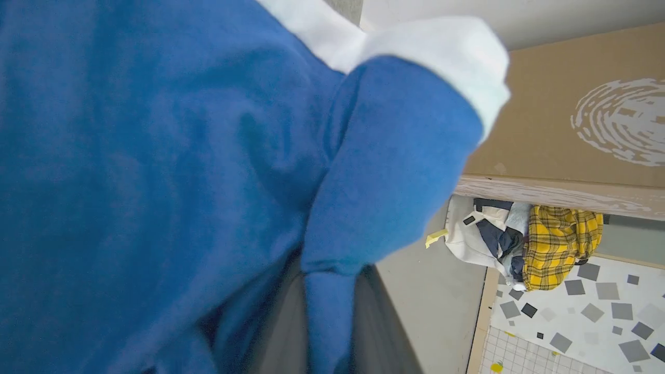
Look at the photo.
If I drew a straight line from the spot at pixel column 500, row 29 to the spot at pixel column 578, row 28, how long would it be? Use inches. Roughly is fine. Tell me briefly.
approx 5 inches
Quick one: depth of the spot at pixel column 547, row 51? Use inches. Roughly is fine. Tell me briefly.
Looks like 17 inches.
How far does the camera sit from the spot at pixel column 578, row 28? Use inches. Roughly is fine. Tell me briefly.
Depth: 16 inches.
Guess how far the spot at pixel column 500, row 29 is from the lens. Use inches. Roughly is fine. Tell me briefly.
I'd say 18 inches.
